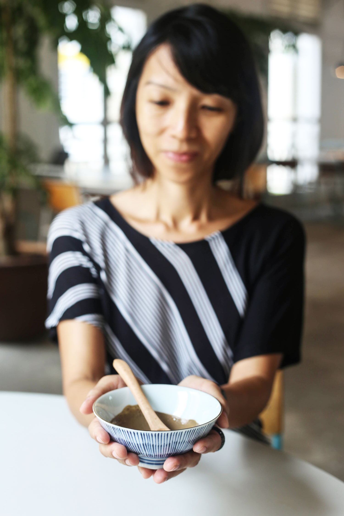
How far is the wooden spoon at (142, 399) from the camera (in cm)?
56.8
